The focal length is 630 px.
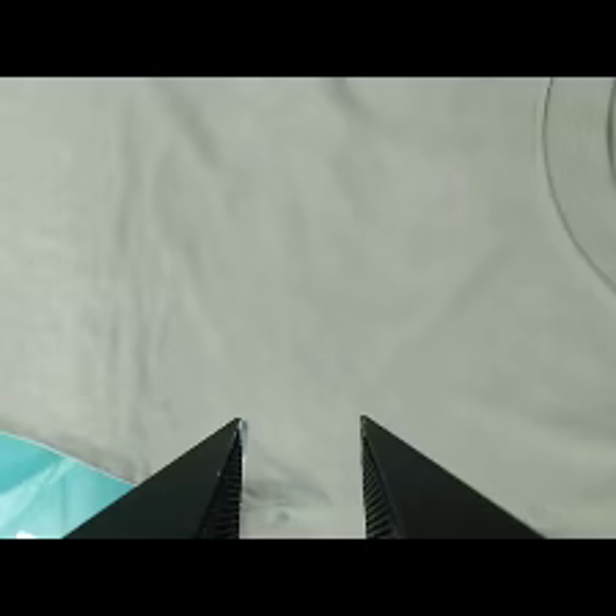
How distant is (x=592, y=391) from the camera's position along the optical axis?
302mm

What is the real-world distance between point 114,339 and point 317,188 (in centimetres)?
18.2

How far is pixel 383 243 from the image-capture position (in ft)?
1.104

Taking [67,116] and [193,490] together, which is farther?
[67,116]

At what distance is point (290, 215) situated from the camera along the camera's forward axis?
1.179 ft

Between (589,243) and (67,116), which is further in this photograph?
(67,116)

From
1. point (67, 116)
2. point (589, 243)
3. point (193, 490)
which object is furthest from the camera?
point (67, 116)

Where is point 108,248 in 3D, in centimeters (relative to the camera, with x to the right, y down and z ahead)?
(-10.7, -6.3, 42.7)

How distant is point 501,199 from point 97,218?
0.848 feet

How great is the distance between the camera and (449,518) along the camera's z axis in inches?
4.45

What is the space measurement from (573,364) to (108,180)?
0.300m

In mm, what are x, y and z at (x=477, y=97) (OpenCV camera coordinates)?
(100, -117, 302)

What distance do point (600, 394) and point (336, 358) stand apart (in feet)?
0.440

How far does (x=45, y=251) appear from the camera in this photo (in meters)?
0.454

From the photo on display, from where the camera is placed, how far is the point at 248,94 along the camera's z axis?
1.174ft

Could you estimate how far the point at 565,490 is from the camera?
316 mm

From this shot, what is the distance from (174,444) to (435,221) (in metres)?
0.227

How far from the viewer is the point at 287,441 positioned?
38.7 centimetres

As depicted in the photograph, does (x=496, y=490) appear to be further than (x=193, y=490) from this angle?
Yes

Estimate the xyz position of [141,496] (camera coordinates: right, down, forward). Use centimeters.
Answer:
(-2.4, 2.9, 11.8)

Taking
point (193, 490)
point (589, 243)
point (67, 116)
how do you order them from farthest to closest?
1. point (67, 116)
2. point (589, 243)
3. point (193, 490)

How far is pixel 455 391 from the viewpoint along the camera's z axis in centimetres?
33.3

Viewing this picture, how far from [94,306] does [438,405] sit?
0.244 m
